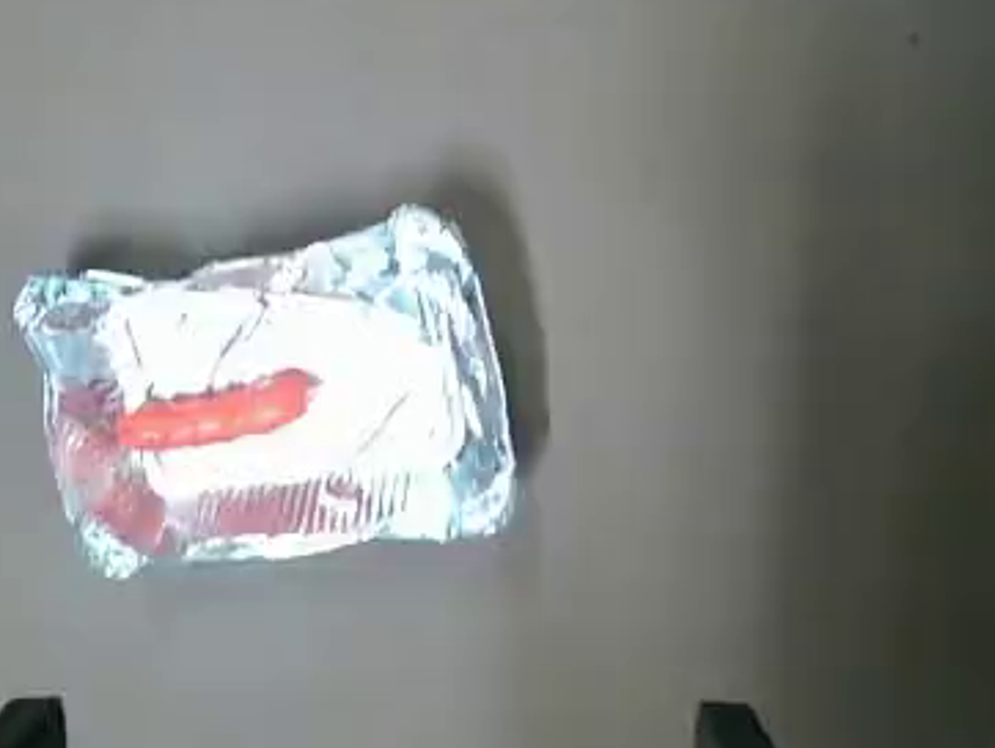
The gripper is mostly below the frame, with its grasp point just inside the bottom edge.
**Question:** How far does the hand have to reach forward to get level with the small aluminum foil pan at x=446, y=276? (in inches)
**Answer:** 13.8

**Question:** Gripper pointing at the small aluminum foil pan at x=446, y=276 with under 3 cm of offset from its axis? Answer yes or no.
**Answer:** No

